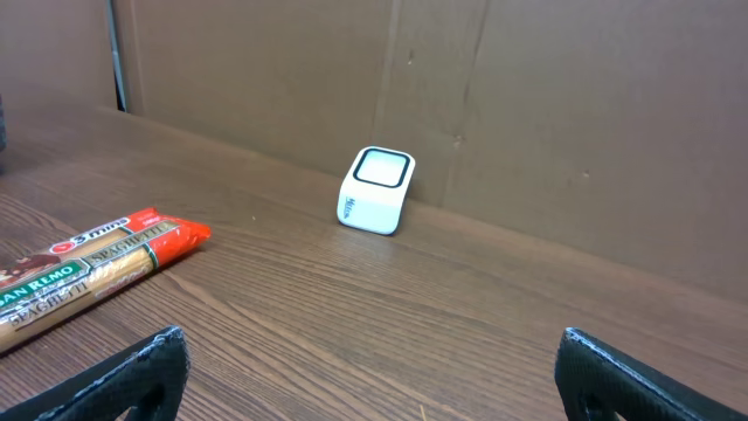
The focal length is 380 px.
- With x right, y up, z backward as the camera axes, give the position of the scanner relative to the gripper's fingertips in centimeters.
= (0.9, 6.1, -42.5)
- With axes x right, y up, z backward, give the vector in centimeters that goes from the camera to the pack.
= (-25.2, -5.8, -32.9)
